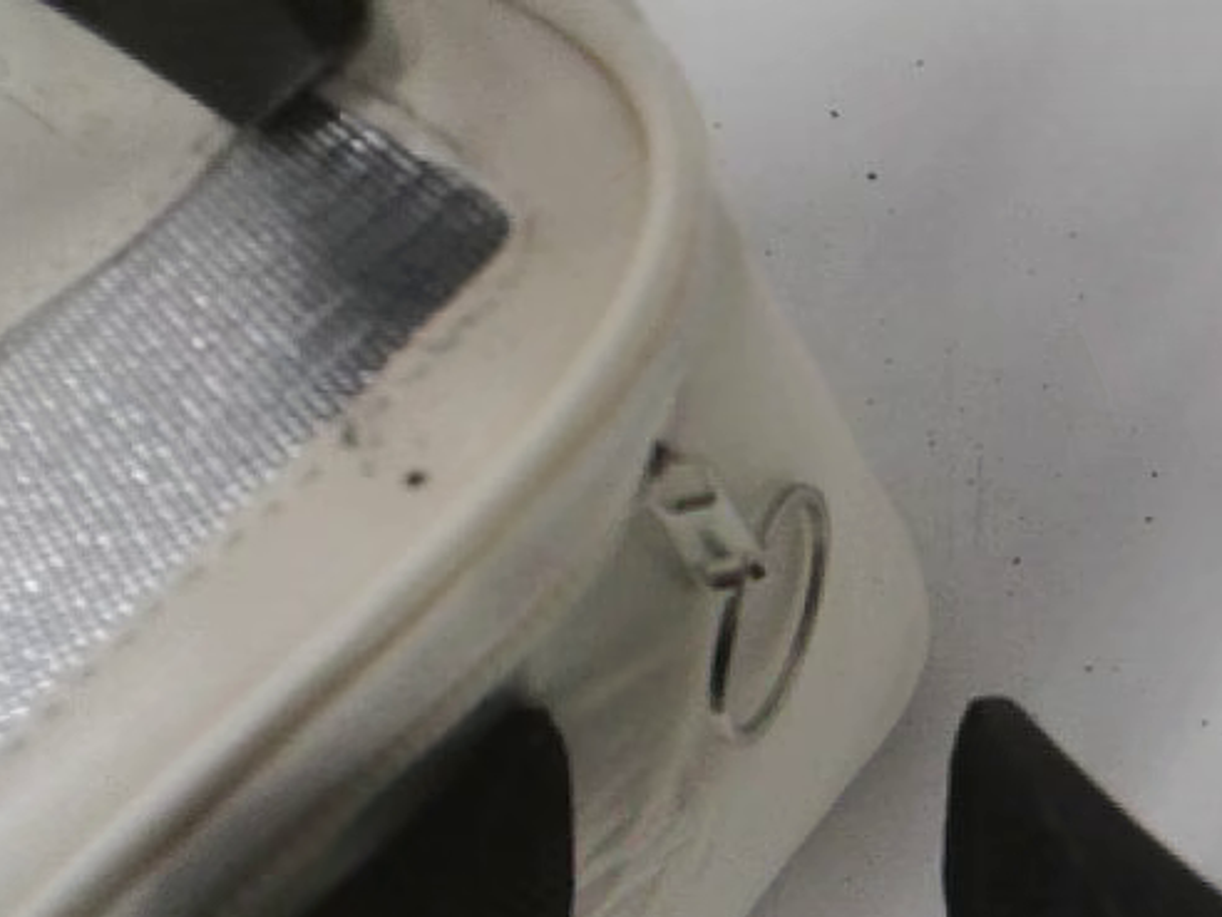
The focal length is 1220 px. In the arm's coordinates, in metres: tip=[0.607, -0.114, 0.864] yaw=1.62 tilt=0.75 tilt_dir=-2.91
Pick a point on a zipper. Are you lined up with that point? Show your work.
Zipper: pixel (714, 535)
Spot straight below the gripper: (840, 858)
Error right in the image ≈ -0.002 m
Error up in the image ≈ 0.024 m
Image right, in the arm's axes = (cos(yaw), sin(yaw)) = (cos(1.62), sin(1.62)) = (-0.049, 0.999)
Image up, in the arm's axes = (-sin(yaw), cos(yaw)) = (-0.999, -0.049)
Move = error right × image right + error up × image up = -0.002 × (-0.049, 0.999) + 0.024 × (-0.999, -0.049) = (-0.024, -0.003) m
Target = tip + move = (0.607, -0.114) + (-0.024, -0.003) = (0.583, -0.117) m
Length of the move = √((-0.024)² + (-0.003)²) = 0.024 m
Lined up (within 0.02 m)? 0.024 ≥ 0.02, so no
